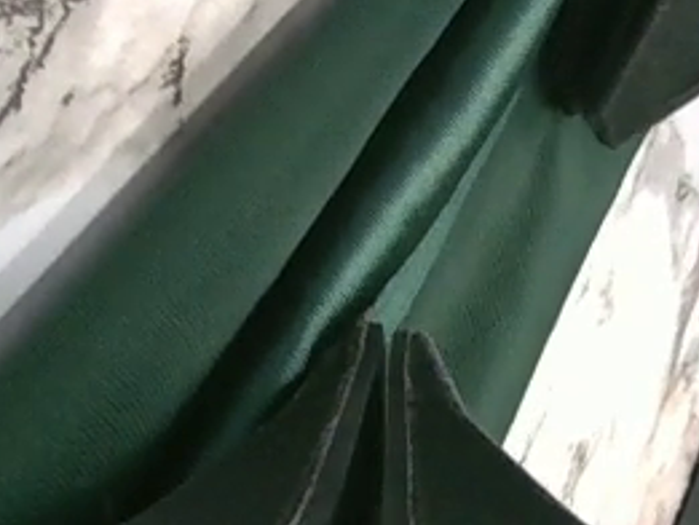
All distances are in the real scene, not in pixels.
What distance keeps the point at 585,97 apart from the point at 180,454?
0.096m

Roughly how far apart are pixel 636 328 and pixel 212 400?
188mm

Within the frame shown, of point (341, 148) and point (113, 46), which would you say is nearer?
point (113, 46)

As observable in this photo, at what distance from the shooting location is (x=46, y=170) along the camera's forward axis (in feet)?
0.361

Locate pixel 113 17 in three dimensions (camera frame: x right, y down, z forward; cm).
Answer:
(-2.5, -2.6, 11.3)

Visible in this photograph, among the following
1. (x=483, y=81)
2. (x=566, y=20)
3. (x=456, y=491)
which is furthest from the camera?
(x=566, y=20)

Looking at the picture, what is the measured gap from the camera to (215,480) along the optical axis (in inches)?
3.65

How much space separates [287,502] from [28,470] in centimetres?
3.2

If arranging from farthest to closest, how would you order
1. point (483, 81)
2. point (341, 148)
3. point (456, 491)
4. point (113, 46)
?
1. point (483, 81)
2. point (341, 148)
3. point (113, 46)
4. point (456, 491)

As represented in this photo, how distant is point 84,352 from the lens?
4.35 inches

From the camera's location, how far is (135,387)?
0.115 meters

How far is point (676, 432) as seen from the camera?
0.350 m

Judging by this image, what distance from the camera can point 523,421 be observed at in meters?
0.233

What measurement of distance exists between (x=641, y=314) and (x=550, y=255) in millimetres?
108

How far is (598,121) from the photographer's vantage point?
18.0cm

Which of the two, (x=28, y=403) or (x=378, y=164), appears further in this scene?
(x=378, y=164)

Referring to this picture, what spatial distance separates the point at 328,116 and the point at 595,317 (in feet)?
0.479

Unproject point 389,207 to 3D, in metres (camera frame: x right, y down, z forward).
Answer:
(0.006, -0.008, 0.146)

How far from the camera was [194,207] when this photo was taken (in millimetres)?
121

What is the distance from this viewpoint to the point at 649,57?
0.172 metres

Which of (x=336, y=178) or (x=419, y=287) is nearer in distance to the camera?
(x=336, y=178)

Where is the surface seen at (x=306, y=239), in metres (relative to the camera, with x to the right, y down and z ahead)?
(-0.005, -0.003, 0.138)

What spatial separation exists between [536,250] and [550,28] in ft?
0.132
